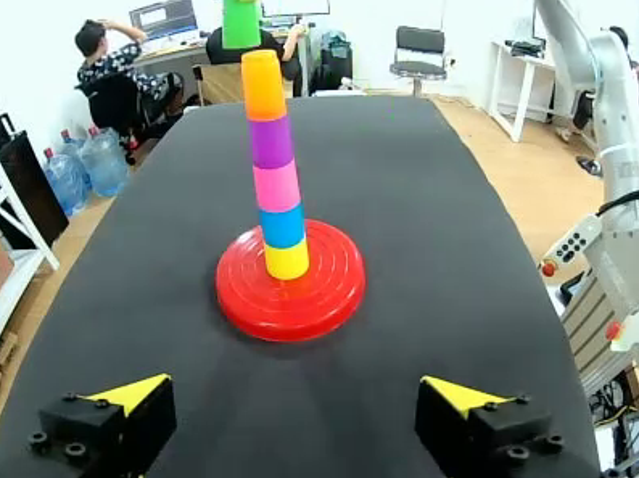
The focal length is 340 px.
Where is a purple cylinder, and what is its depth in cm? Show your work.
Pixel: (269, 137)
Edge pixels: (251, 145), (291, 140)
Apparent size = sqrt((291 - 251)^2 + (145 - 140)^2) = 40 px
Actual size ≈ 3.4 cm
Depth = focal length * actual size / apparent size = 340 * 3.4 / 40 = 28.9 cm
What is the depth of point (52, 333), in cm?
36.0
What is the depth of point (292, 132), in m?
0.70
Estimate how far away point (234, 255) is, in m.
0.41
